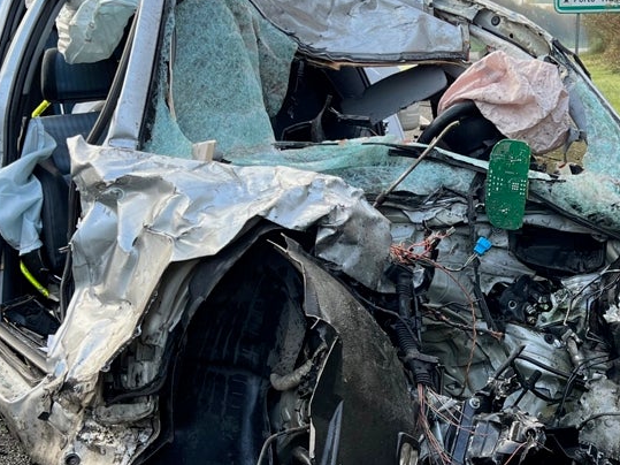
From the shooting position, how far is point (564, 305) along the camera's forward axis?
2.69 m

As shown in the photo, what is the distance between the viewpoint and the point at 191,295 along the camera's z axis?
2.41 m

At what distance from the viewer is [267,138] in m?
3.10

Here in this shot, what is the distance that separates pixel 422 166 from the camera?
2.94 m

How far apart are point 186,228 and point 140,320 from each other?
0.83ft

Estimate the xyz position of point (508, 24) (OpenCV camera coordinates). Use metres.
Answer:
(0.83, -0.87, 3.91)

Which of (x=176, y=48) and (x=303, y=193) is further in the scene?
(x=176, y=48)

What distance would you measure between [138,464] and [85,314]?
442 mm

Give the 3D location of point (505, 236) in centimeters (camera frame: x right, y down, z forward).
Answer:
(58, 1, 281)

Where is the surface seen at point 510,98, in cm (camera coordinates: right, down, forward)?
(72, -48, 338)

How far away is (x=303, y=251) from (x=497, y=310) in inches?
26.4

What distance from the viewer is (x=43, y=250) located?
3.86 metres

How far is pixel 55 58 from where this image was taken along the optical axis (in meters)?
4.13

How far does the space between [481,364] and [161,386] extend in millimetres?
851

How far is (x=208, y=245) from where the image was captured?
2.35 metres

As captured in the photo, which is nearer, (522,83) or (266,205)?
(266,205)

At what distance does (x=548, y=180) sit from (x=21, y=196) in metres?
2.03

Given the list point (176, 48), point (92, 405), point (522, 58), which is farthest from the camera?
point (522, 58)

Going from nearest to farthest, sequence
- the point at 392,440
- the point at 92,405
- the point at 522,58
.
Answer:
the point at 392,440 → the point at 92,405 → the point at 522,58

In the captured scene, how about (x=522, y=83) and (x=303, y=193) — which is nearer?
(x=303, y=193)

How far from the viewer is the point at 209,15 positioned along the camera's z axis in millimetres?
3213

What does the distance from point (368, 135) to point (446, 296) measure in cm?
138

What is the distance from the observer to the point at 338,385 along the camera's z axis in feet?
6.99
